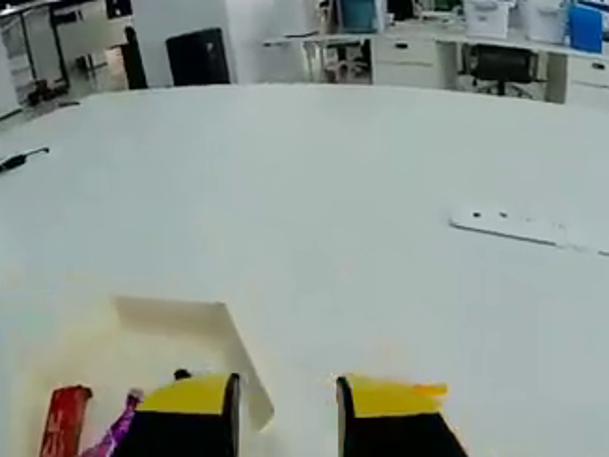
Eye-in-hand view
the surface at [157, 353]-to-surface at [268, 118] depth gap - 52.7 cm.
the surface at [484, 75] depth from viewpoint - 274.8 cm.
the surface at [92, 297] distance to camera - 36.9 cm.
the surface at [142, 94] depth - 129.9 cm.
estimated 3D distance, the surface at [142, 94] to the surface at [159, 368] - 127.6 cm.
